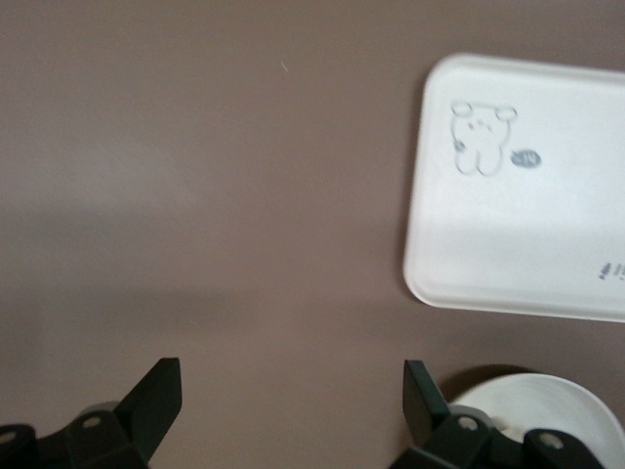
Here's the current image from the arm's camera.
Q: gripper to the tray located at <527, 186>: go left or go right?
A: Right, judging by the image.
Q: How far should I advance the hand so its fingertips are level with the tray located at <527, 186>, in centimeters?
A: Something like 18.8 cm.
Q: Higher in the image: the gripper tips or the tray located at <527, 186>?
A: The tray located at <527, 186> is higher in the image.
